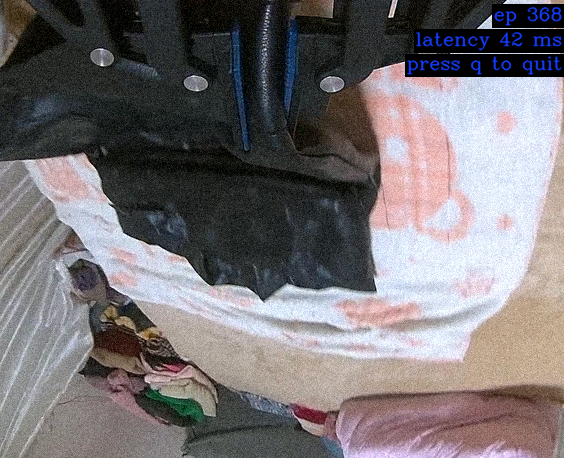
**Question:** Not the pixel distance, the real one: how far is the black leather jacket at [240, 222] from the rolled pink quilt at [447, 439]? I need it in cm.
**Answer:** ~83.9 centimeters

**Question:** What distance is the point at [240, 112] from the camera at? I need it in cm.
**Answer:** ~9.1 centimeters

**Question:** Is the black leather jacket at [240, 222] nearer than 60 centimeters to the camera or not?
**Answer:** yep

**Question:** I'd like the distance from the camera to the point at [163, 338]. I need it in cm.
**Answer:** ~165.7 centimeters

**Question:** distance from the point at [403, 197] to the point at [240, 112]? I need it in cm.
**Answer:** ~26.3 centimeters

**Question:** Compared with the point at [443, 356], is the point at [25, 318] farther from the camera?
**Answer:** yep

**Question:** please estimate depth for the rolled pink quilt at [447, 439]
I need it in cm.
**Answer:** ~61.5 centimeters

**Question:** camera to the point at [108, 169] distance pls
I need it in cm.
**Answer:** ~39.5 centimeters

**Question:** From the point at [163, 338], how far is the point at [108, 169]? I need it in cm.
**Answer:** ~153.6 centimeters

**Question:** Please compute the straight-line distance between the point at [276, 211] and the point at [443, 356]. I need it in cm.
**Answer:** ~48.7 centimeters

